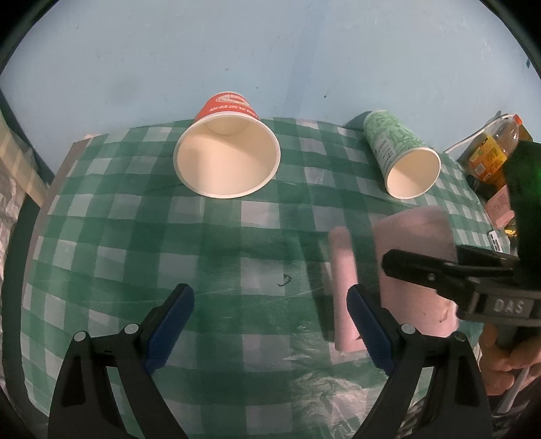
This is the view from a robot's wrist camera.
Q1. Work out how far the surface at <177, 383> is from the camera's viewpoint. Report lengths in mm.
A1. 112

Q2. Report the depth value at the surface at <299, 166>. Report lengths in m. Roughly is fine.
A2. 0.24

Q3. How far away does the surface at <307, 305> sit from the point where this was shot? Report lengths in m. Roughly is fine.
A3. 0.16

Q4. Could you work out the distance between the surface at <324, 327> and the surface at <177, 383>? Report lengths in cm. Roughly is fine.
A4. 13

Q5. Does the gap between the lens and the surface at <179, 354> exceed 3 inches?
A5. yes

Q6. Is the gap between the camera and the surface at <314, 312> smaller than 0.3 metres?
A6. yes

